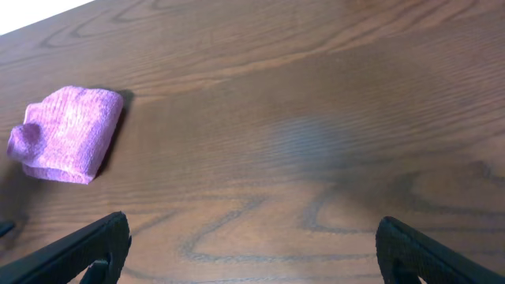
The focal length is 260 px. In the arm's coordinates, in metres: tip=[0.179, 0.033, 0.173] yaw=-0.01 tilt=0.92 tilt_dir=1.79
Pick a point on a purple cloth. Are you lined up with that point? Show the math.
Purple cloth: pixel (58, 144)
Where the gripper would land if it went straight down: (304, 256)
Offset right in the image ~ -0.333 m
Offset up in the image ~ 0.146 m
Image right, in the arm's axes = (cos(yaw), sin(yaw)) = (cos(-0.01), sin(-0.01)) = (1.000, -0.010)
Image up, in the arm's axes = (-sin(yaw), cos(yaw)) = (0.010, 1.000)
Move = offset right * image right + offset up * image up = -0.333 * (1.000, -0.010) + 0.146 * (0.010, 1.000) = (-0.332, 0.149) m
New position = tip + move = (0.179, 0.033) + (-0.332, 0.149) = (-0.153, 0.182) m
Length of the move = sqrt((-0.332)**2 + 0.149**2) = 0.364 m
Lined up (within 0.02 m)? 0.364 >= 0.02, so no
